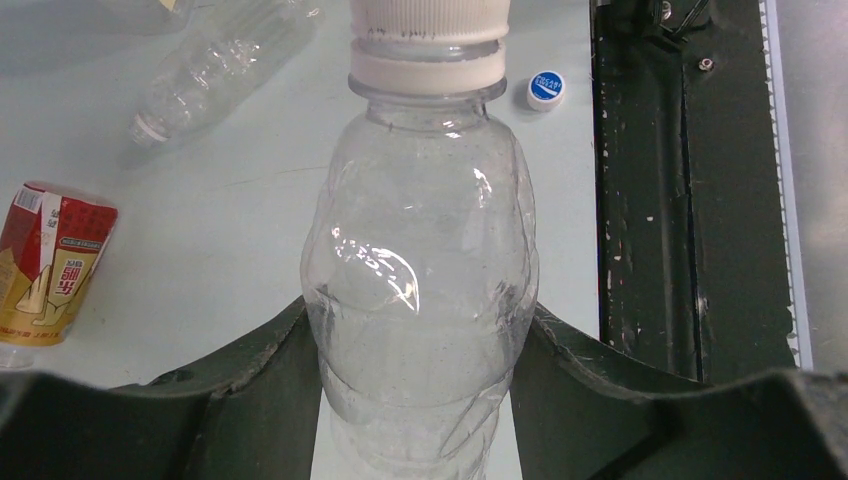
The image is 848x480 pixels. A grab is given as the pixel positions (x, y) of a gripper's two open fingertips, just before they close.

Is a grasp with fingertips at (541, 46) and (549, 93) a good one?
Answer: No

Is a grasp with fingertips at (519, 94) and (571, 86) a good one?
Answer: Yes

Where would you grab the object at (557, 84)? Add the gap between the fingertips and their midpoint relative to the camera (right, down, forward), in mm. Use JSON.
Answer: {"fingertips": [[515, 92], [577, 93]], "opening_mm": 50, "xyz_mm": [98, -122, 353]}

